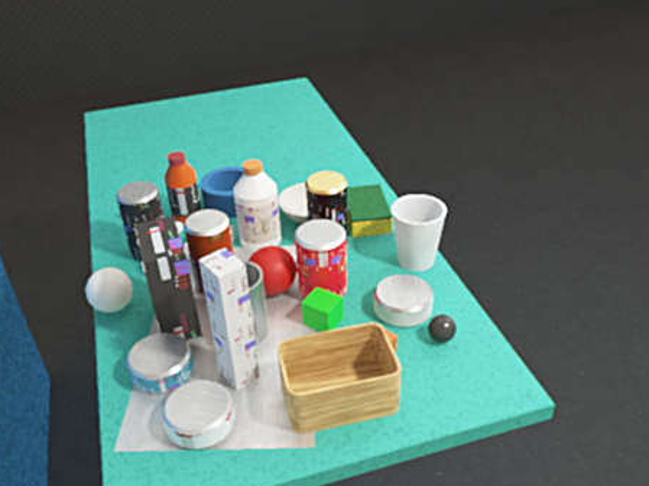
| the ball near [109, 290] observed depth (mm) | 974 |
| the can near [321, 258] distance from viewpoint (mm) | 954 |
| point [71, 288] z distance from camera (mm) | 2380 |
| lens-to-point [312, 340] distance (mm) | 863 |
| depth gap the sponge near [367, 211] vs the box near [230, 317] (mm) | 334 |
| point [383, 307] depth estimate (mm) | 956 |
| depth to point [234, 232] (mm) | 1175 |
| distance from camera to point [337, 263] (mm) | 971 |
